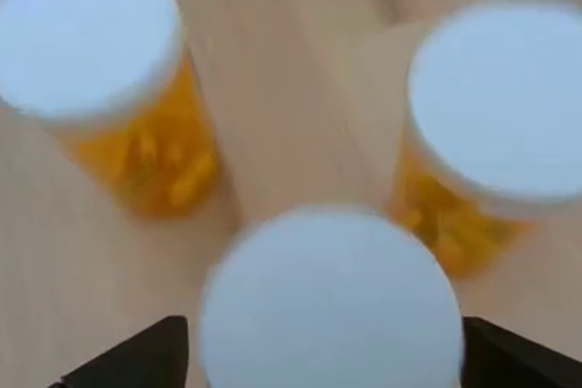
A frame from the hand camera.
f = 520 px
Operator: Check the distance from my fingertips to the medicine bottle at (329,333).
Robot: roughly 0.9 inches
